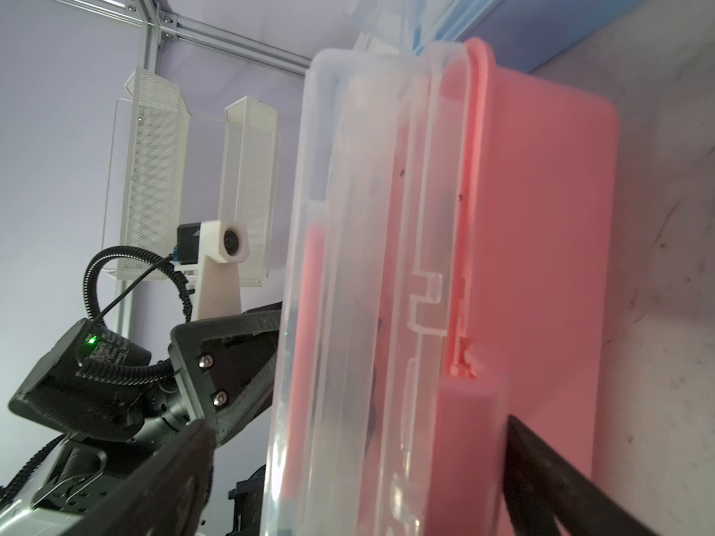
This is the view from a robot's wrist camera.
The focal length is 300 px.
<question>Which is the far one, point <269, 173> or point <250, 404>?</question>
<answer>Point <269, 173>.</answer>
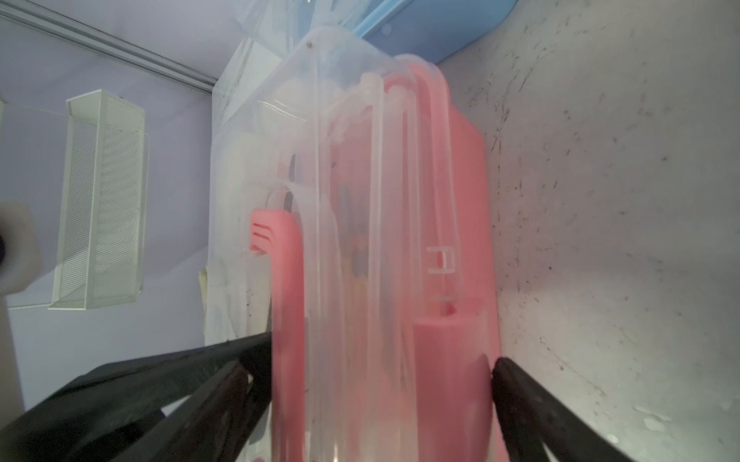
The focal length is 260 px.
<question>Which is the far one, point <189, 117> or point <229, 420>?</question>
<answer>Point <189, 117>.</answer>
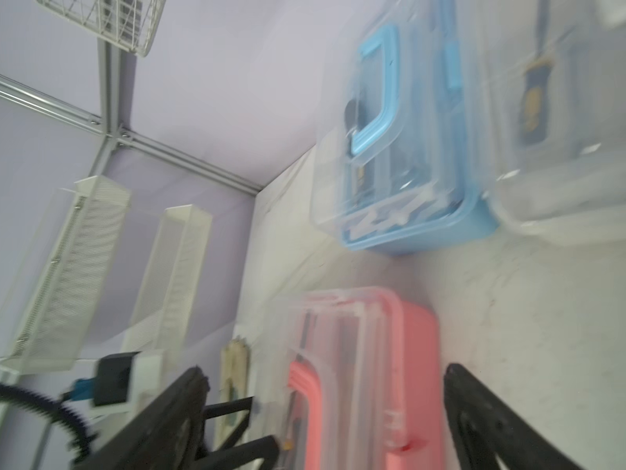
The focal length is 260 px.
<question>Which is the far one, point <402, 136> or point <149, 87>?</question>
<answer>Point <149, 87>.</answer>
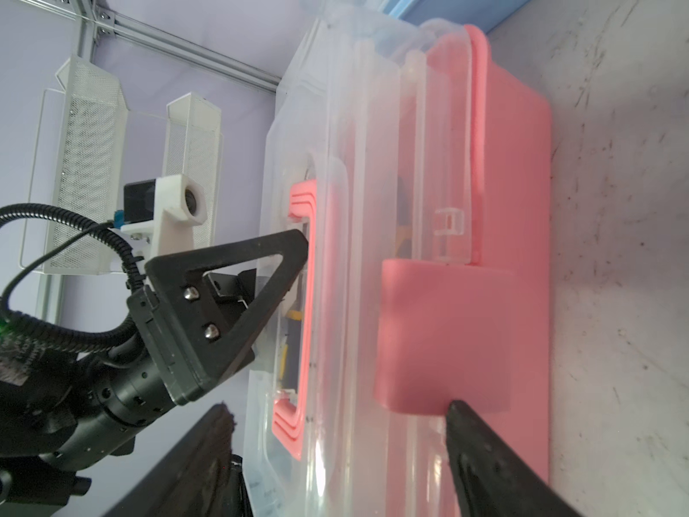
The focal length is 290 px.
<question>Which is the far one, point <67, 55> or point <27, 451>?</question>
<answer>Point <67, 55>.</answer>
